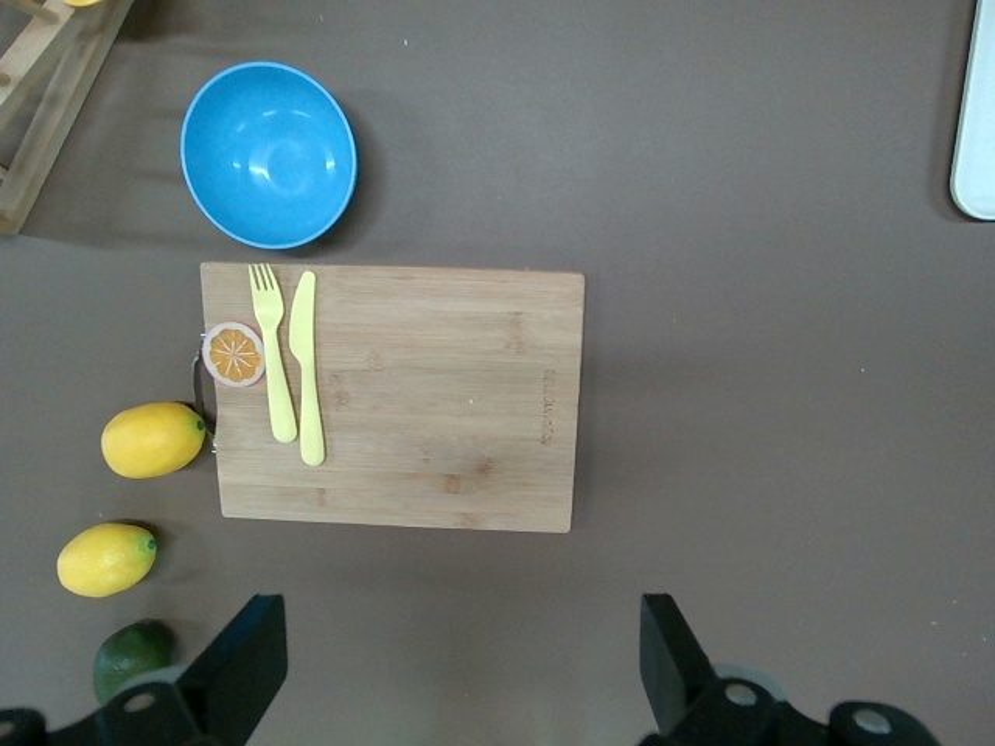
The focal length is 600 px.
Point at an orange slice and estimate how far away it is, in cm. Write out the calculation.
Pixel: (233, 345)
Edges: (233, 322), (233, 386)
Size in pixels = 386 - 322 = 64 px
Actual size ≈ 5.7 cm
Distance = focal length * actual size / size in pixels = 600 * 5.7 / 64 = 53.4 cm
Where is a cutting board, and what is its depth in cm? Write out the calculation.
Pixel: (451, 366)
Edges: (216, 388), (577, 403)
Size in pixels = sqrt((577 - 216)^2 + (403 - 388)^2) = 361 px
Actual size ≈ 32.6 cm
Distance = focal length * actual size / size in pixels = 600 * 32.6 / 361 = 54.2 cm
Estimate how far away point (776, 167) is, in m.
0.491
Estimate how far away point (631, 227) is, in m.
0.507
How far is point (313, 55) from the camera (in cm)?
48.5
